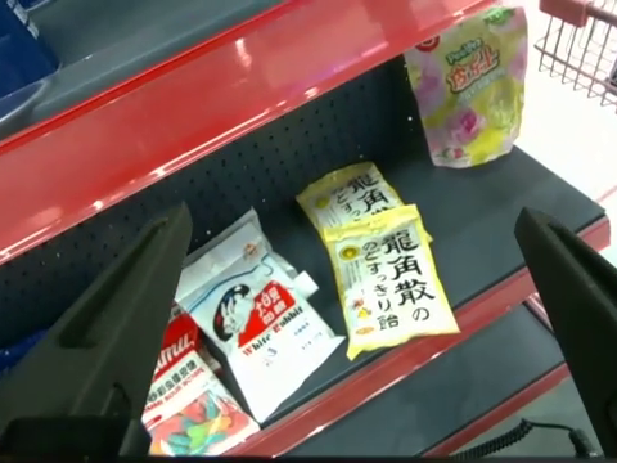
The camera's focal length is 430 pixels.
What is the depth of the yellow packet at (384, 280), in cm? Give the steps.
Physical size ≈ 12.6 cm
Edge pixels: (338, 292), (435, 268)
Apparent size = √((435 − 338)² + (292 − 268)²) = 100 px
Depth = focal length × physical size ÷ apparent size = 430 × 12.6 ÷ 100 = 54.2 cm
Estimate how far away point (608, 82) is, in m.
0.520
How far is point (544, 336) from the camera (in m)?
0.853
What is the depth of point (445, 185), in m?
0.626
